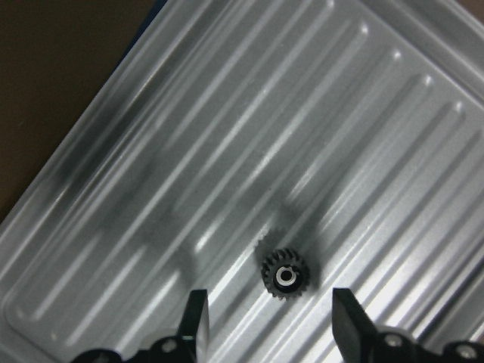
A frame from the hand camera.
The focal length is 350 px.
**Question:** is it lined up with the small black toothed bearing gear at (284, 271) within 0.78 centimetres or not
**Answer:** nope

